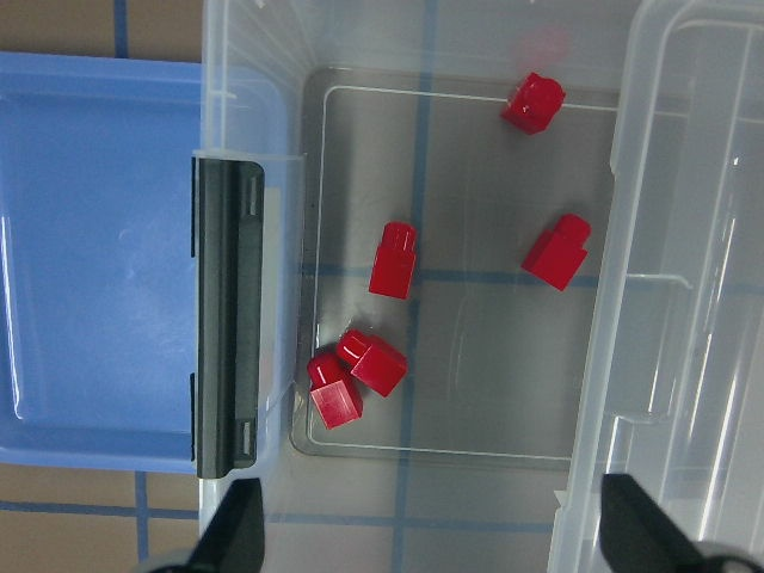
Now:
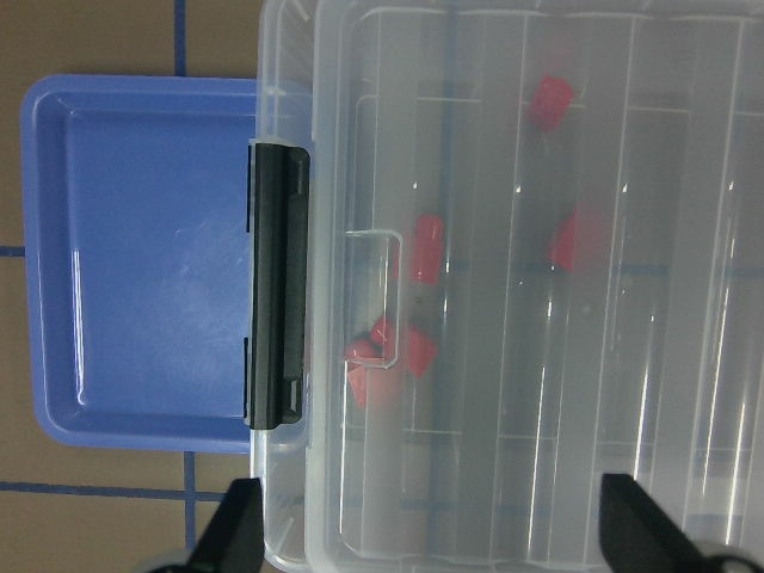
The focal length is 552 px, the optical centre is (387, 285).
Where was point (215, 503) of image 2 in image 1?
[168, 519]
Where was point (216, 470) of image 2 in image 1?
[169, 489]
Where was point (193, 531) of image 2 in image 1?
[147, 547]
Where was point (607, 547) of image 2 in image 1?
on the gripper
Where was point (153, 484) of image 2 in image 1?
[101, 501]
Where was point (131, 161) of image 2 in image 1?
[68, 153]
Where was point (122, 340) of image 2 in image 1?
[62, 350]
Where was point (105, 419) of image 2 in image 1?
[46, 435]
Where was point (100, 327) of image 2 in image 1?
[38, 336]
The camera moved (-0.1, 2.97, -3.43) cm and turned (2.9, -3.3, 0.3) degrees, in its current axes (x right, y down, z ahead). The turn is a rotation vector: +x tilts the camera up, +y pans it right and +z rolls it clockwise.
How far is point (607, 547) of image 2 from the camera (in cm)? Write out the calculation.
In image 1: it moves with the camera, so can't triangulate
Depth ≈ 14.2 cm
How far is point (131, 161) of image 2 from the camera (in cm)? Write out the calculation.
In image 1: (68, 153)
Lens distortion: small
With the camera's turn undone = (68, 153) rotated by (-2.9, 3.3, -0.3) degrees = (112, 187)
Parallax in y = 187 - 161 = 26 px
Pixels from centre = 187 - 285 = -98 px
Depth = (focal length × move down - pixels from centre × move ahead) / parallax = (552 × 2.97 - (-98) × (-3.43)) / 26 = (1639.44 - 336.14) / 26 = 1303.3 / 26 = 50.1 cm
